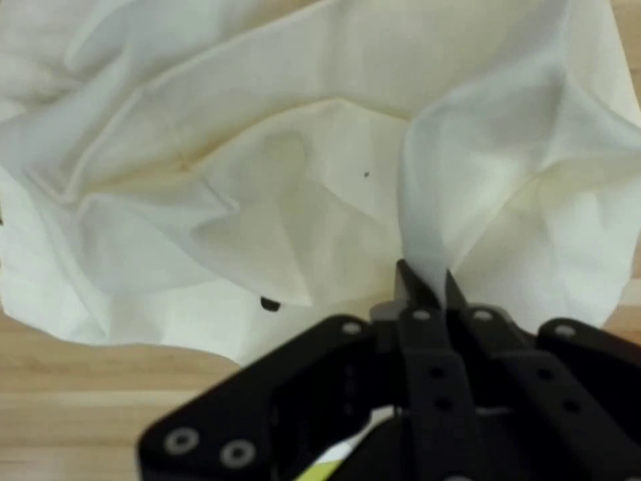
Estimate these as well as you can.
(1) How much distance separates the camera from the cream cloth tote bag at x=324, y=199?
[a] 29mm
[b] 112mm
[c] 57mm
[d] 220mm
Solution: d
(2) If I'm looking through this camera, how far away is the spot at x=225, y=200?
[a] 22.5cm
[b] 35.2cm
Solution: a
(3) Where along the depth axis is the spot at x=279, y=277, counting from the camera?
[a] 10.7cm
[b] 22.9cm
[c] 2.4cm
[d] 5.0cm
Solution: b
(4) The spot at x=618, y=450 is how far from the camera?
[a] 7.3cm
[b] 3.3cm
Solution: a
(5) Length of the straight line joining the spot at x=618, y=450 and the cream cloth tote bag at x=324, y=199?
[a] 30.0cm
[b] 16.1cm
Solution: b
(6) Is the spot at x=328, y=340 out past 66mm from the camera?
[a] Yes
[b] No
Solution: a
